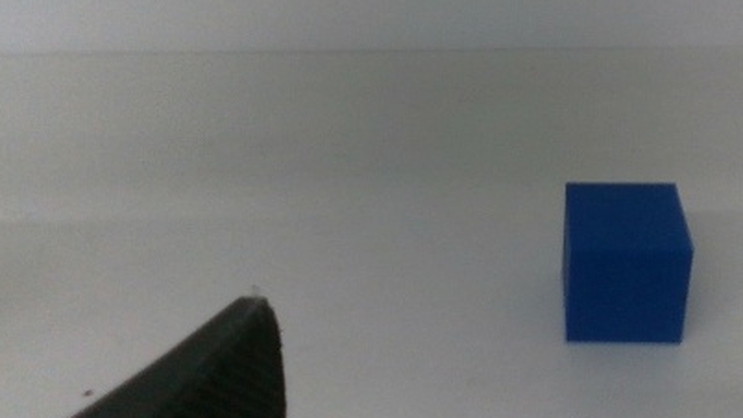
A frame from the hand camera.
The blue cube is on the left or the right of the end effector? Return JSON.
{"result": "right"}
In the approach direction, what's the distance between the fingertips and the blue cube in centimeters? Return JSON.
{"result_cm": 21}
